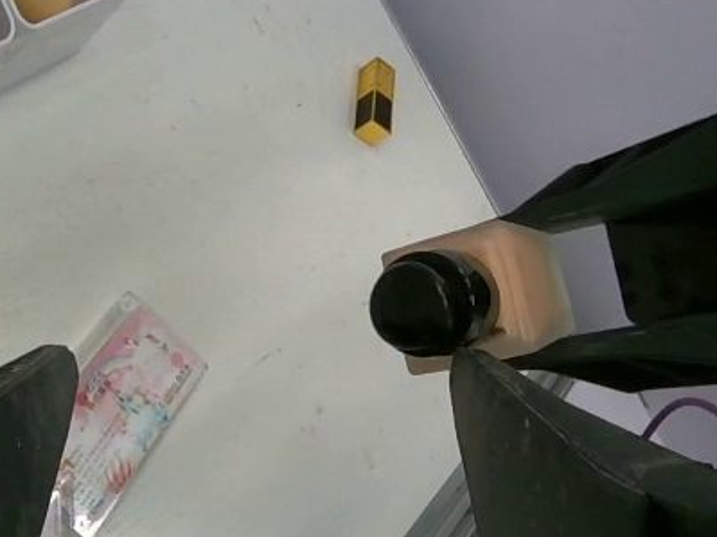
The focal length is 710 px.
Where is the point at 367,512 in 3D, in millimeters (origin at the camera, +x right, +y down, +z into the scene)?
(5, 161, 463)

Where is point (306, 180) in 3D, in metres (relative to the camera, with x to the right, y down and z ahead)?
(-0.040, -0.065, 0.526)

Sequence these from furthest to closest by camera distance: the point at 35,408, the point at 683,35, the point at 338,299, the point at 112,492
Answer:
the point at 683,35 > the point at 338,299 > the point at 112,492 > the point at 35,408

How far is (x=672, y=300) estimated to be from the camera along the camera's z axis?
0.247 m

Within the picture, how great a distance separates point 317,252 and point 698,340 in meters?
0.331

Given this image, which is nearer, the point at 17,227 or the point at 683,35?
the point at 17,227

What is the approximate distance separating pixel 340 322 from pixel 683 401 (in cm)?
44.1

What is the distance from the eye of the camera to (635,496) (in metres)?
0.075

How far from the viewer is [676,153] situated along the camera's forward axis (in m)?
0.207

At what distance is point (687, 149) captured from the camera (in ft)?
0.678

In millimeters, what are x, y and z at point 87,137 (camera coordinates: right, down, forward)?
(-158, -76, 397)

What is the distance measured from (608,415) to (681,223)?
1.781 feet

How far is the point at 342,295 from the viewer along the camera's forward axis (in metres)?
0.512

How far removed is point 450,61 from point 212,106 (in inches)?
13.53

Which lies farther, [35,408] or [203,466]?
[203,466]

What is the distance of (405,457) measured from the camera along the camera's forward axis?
0.507 m

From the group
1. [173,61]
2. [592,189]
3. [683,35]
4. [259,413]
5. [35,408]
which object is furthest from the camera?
[683,35]

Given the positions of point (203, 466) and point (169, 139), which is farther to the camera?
point (169, 139)

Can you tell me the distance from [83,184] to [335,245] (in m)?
0.197

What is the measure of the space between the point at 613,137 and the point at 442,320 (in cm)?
60.9

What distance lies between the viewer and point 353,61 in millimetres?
620

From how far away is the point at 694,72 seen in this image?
0.645 meters

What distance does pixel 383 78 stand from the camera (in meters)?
0.606
